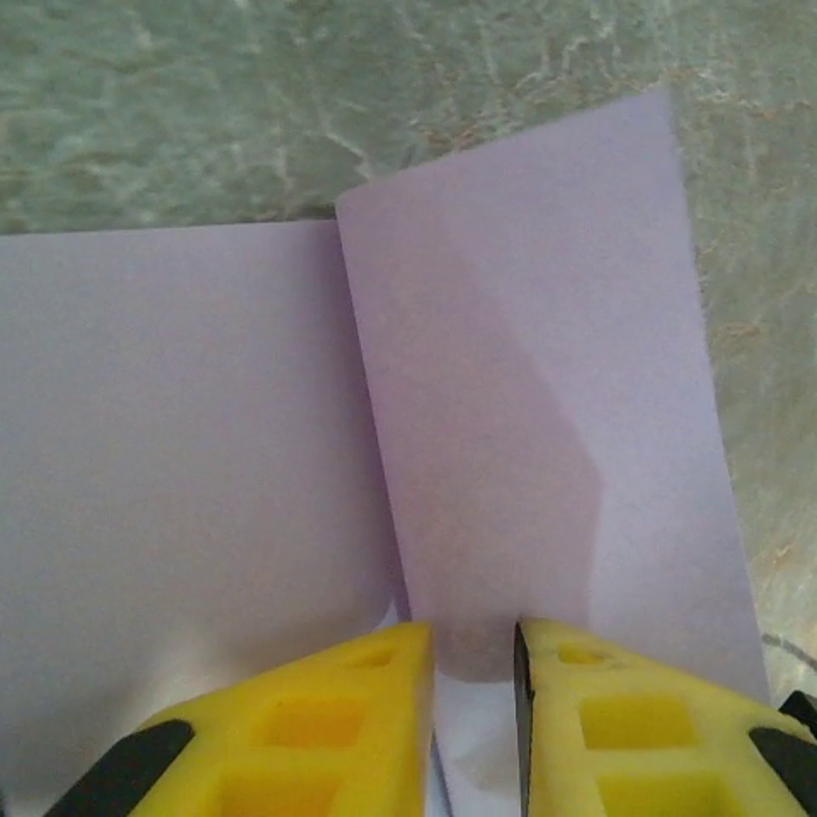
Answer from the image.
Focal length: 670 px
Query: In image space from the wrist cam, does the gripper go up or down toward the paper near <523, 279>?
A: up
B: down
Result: A
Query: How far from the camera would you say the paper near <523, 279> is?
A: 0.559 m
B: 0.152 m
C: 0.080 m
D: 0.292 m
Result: C
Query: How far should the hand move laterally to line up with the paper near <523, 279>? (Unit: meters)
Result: right: 0.005 m
